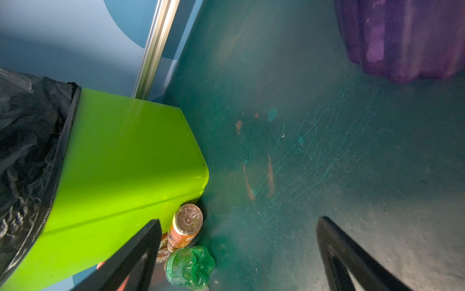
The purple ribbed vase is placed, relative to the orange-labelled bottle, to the right in this shot.
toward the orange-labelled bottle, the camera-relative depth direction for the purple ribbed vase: farther
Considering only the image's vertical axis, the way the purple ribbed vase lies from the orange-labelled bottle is up.
